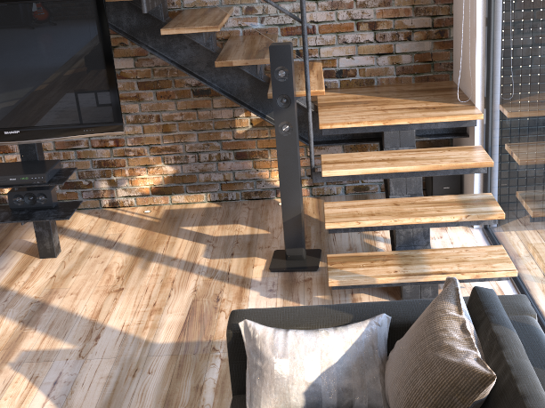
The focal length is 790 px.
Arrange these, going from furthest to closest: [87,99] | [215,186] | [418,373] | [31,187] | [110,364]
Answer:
[215,186]
[31,187]
[87,99]
[110,364]
[418,373]

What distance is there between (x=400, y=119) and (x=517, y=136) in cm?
69

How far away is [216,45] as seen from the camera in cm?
464

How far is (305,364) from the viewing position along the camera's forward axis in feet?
7.78

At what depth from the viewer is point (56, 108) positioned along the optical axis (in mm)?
4224

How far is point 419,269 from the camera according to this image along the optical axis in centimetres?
373

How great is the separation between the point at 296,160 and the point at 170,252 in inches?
40.5

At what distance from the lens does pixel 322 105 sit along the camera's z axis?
4642 millimetres

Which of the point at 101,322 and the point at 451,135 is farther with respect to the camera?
the point at 451,135

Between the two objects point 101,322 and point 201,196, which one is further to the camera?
point 201,196

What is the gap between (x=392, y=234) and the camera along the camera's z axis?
4264 millimetres

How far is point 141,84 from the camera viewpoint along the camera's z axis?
16.8ft

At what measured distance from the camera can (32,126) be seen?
4.27 meters

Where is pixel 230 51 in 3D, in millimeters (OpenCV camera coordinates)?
(-237, -860, 4438)

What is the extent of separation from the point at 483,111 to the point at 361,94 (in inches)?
31.3

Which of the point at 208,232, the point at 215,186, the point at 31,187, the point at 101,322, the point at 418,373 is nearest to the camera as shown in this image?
the point at 418,373

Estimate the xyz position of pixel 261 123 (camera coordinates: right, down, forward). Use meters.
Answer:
(-0.07, -0.53, 5.18)

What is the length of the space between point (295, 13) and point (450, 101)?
3.64 feet

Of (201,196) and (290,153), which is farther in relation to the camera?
(201,196)

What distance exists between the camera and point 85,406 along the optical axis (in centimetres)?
321

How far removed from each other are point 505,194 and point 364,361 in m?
2.00

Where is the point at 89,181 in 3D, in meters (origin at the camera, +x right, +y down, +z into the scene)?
(-1.23, -0.15, 5.37)

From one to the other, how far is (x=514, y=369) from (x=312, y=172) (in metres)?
2.27
